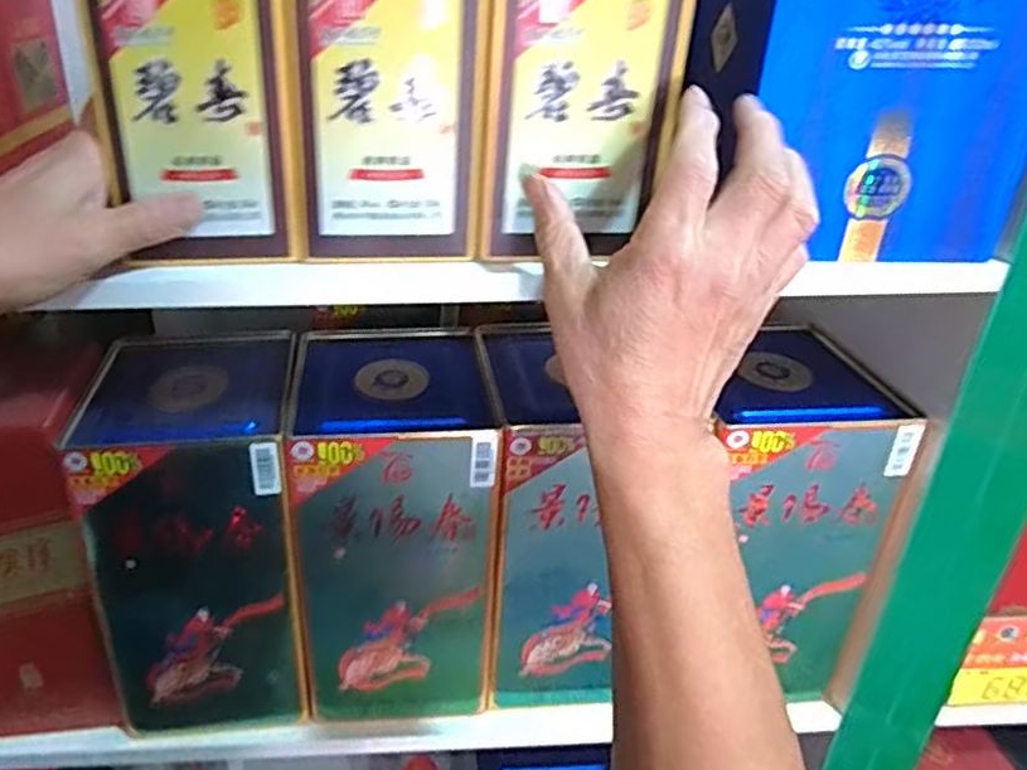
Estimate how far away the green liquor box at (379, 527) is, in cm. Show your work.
Edges: (391, 331), (391, 719)
Physical size ≈ 30.7 cm
Size in the image = 719 − 331 = 388 px
Focal length ≈ 710 px
Depth = focal length × physical size ÷ size in the image = 710 × 30.7 ÷ 388 = 56.2 cm
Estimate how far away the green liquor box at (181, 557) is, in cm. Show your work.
Edges: (174, 339), (187, 730)
Physical size ≈ 30.6 cm
Size in the image = √((187 − 174)² + (730 − 339)²) = 391 px
Depth = focal length × physical size ÷ size in the image = 710 × 30.6 ÷ 391 = 55.6 cm
